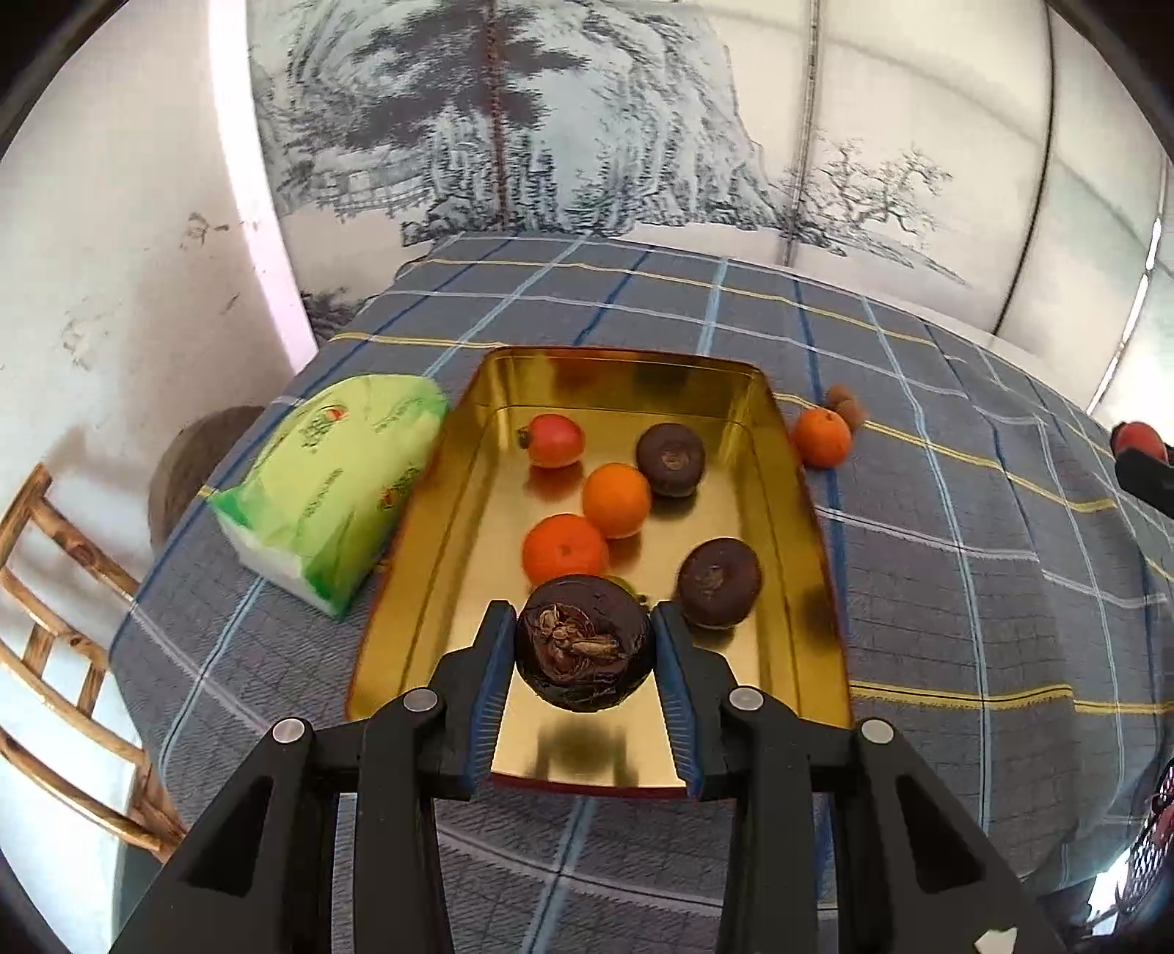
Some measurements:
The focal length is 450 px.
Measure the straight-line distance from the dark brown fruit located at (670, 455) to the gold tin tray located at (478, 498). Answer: 11.0 cm
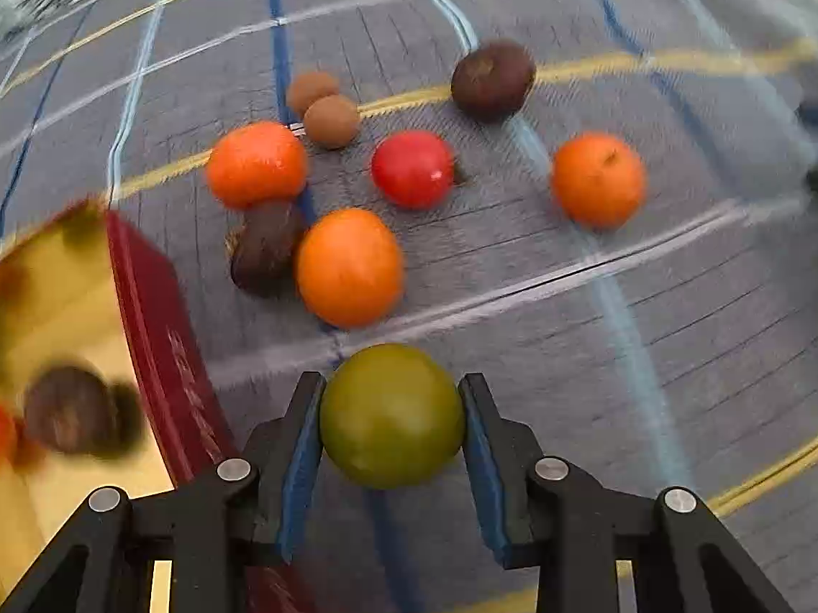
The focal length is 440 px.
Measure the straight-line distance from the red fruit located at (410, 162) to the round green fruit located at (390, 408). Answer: 9.8 cm
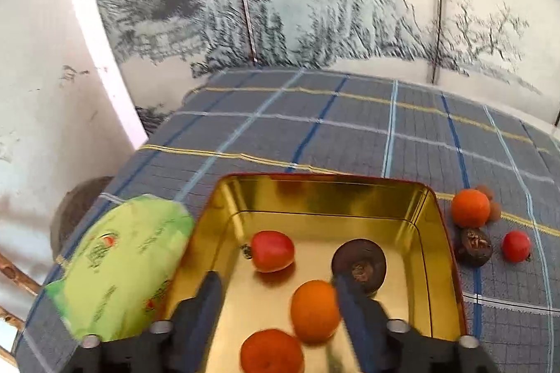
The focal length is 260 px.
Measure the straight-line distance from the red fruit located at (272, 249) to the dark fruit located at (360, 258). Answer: 6.2 cm
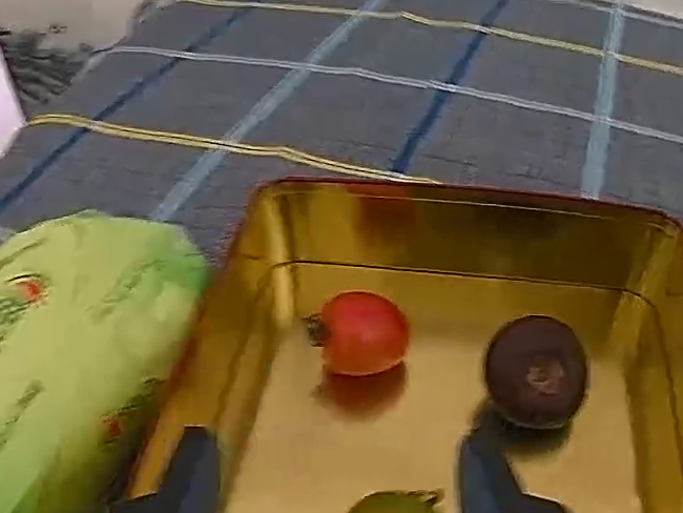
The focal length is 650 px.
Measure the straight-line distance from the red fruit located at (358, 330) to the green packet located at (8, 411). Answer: 12.4 cm
